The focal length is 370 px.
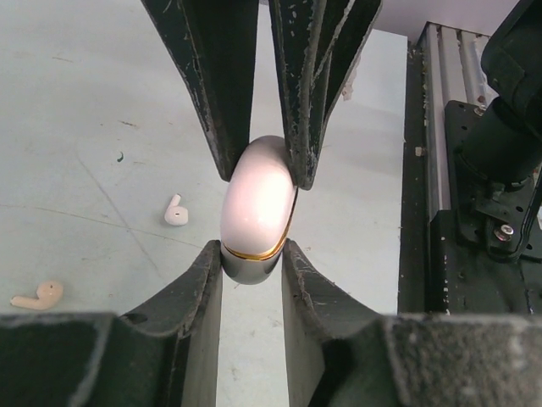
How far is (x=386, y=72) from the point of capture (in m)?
0.459

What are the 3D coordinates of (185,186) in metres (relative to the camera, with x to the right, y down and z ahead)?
(-0.074, -0.015, 0.309)

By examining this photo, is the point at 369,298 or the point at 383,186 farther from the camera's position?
the point at 383,186

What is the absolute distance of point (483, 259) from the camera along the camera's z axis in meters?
0.291

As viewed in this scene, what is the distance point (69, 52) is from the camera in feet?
1.358

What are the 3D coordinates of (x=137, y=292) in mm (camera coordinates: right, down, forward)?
(-91, 61, 245)

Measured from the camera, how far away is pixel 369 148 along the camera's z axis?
1.201ft

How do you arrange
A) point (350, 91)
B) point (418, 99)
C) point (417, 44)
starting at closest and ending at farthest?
1. point (350, 91)
2. point (418, 99)
3. point (417, 44)

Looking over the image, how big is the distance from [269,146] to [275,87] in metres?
0.304

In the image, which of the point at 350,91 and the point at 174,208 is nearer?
the point at 174,208

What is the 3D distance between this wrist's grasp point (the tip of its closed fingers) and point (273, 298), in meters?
0.117

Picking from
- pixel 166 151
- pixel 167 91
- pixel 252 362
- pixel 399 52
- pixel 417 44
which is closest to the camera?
pixel 252 362

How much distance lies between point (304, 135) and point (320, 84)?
17 millimetres

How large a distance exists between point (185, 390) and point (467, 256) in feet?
0.942

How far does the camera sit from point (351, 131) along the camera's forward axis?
38.1 centimetres

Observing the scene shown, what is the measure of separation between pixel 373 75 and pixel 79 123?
1.106ft

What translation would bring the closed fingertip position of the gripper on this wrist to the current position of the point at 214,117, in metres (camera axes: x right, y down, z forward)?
(-0.013, -0.047, -0.028)

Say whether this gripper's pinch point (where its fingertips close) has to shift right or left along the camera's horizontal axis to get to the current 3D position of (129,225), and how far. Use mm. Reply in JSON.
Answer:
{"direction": "left", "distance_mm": 103}

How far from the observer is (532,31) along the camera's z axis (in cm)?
25.8

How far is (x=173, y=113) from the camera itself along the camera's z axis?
36.8cm

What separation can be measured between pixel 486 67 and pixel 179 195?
0.269 metres

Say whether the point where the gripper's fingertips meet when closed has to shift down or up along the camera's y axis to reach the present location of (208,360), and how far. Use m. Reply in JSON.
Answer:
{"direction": "down", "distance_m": 0.020}

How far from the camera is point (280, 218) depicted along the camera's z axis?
0.404 feet

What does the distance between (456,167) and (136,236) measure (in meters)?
0.289

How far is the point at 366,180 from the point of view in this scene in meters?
0.338

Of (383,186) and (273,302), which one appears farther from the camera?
(383,186)

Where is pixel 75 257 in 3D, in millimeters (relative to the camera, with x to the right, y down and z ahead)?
(-140, 39, 257)
